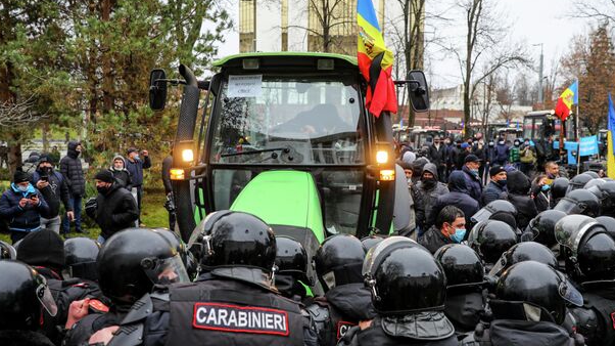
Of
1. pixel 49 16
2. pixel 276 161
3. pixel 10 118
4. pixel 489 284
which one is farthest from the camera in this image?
pixel 49 16

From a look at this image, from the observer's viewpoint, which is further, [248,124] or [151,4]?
[151,4]

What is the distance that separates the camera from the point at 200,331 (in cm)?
235

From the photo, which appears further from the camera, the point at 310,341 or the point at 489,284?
the point at 489,284

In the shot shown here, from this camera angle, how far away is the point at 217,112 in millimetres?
5704

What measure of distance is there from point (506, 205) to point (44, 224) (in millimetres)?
6990

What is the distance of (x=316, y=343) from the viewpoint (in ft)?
8.51

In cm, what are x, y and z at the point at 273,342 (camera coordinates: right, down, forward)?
(-14, 71, 241)

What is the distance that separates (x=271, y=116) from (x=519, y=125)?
153 ft

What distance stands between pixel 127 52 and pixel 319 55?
29.3 ft

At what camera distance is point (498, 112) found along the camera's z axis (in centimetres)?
7520

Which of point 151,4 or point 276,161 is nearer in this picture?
point 276,161

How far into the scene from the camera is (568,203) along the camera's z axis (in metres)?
5.38

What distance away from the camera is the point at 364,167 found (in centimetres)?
554

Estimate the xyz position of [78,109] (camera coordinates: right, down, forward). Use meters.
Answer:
(-5.58, -1.55, 13.96)

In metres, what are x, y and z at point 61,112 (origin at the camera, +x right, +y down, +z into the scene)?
(-5.96, -1.47, 13.93)

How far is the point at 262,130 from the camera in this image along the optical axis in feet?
18.4

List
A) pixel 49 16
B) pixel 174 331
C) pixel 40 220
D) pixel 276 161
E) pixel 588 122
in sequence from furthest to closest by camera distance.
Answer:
pixel 588 122 → pixel 49 16 → pixel 40 220 → pixel 276 161 → pixel 174 331

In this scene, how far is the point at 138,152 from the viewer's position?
45.1 feet

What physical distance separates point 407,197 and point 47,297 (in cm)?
511

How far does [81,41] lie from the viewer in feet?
42.6

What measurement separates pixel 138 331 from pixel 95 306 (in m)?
0.93

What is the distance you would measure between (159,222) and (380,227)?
29.8 feet
